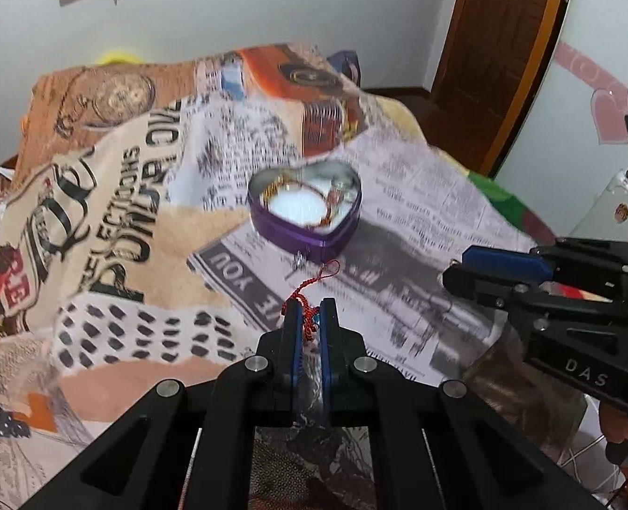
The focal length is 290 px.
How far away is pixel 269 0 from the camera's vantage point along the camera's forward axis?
3.110 ft

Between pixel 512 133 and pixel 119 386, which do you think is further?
pixel 512 133

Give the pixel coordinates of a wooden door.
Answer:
[499,27]

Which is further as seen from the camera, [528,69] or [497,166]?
[497,166]

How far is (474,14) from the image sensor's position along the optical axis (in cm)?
113.7

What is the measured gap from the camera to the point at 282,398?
0.072 metres

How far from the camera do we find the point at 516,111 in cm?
83.0

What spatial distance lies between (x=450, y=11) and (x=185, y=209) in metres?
2.179

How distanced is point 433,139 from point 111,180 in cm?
172.0

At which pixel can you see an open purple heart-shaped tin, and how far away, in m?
[312, 240], 0.215 m

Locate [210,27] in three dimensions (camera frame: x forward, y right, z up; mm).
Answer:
(943, -476, 1026)

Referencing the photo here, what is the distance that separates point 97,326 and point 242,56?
725mm

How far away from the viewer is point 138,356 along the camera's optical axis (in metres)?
0.139

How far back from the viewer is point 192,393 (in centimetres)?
6.9

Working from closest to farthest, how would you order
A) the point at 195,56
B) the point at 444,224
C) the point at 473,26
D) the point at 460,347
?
the point at 460,347 < the point at 444,224 < the point at 195,56 < the point at 473,26

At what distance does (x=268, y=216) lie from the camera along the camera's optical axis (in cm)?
22.6

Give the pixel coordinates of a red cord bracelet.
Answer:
(308,314)

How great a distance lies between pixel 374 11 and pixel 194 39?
3.417 ft

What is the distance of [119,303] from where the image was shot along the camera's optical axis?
15.3cm

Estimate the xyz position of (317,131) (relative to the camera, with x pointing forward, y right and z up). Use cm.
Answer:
(34.1, 0.4, 15.5)
